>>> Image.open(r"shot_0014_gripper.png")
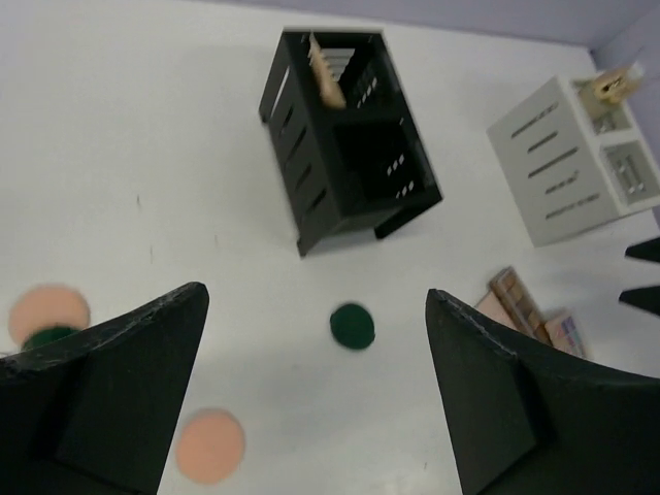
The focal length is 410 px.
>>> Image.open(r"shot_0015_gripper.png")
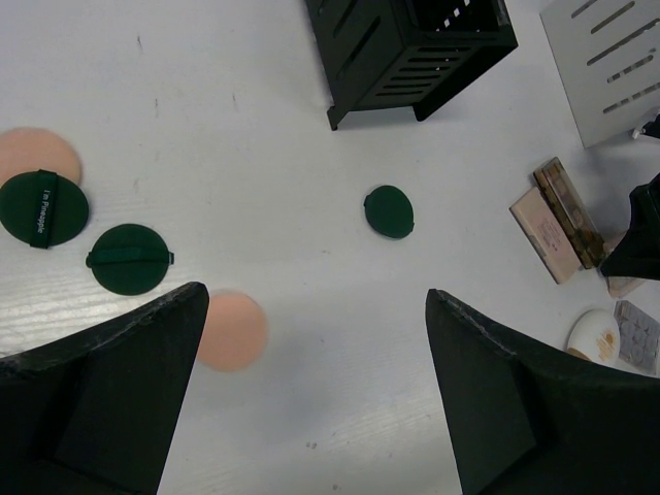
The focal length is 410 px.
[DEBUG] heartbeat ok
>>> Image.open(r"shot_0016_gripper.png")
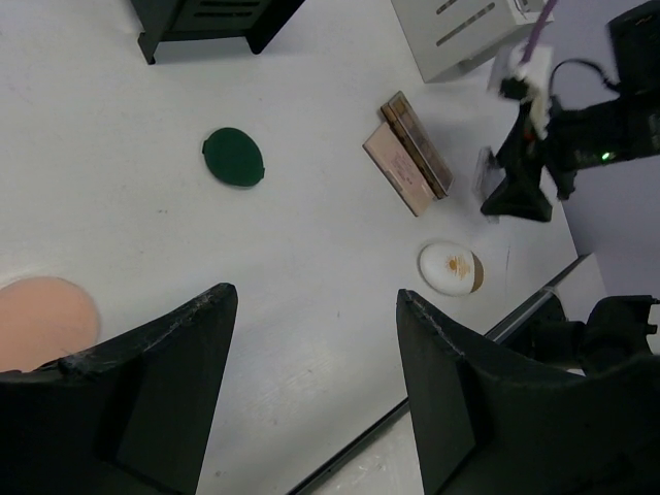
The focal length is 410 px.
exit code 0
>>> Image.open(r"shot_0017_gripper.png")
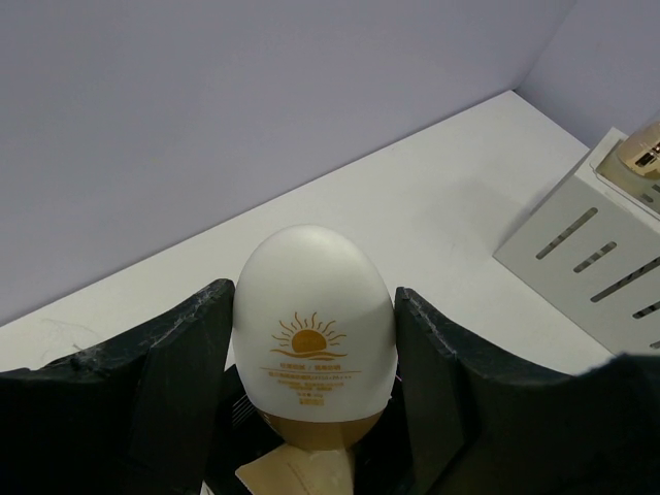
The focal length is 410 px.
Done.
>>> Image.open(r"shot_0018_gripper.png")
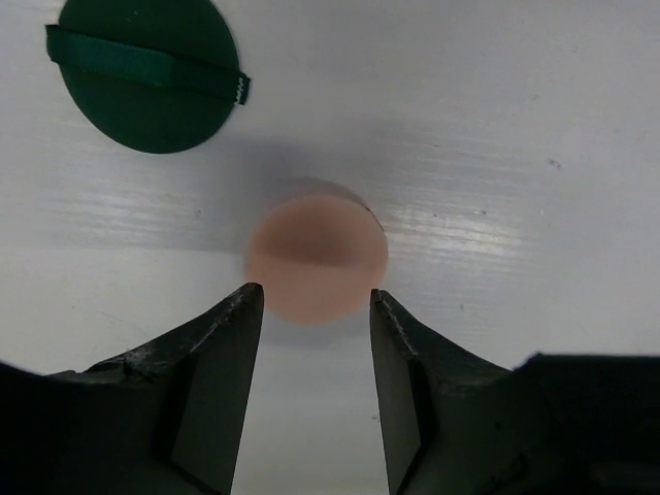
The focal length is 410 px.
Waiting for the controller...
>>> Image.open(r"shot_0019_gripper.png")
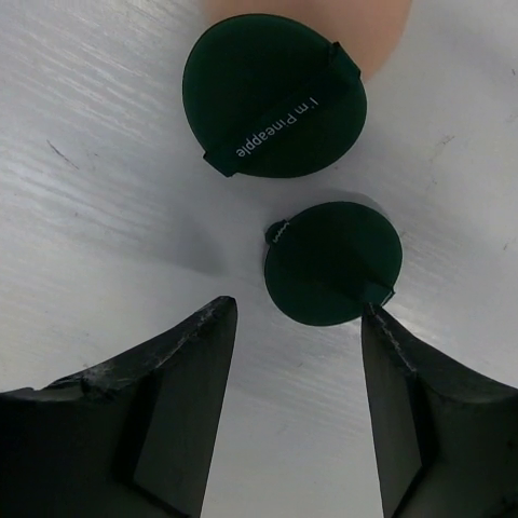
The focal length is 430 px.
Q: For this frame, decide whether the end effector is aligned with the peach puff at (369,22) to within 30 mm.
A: No
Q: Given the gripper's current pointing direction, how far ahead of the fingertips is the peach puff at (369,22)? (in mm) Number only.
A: 47
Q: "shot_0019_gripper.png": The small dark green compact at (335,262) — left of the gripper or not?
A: No
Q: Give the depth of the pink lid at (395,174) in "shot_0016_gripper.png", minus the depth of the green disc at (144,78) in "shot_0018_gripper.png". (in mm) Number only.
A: 325
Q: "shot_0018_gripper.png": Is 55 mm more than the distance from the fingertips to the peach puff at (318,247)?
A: Yes
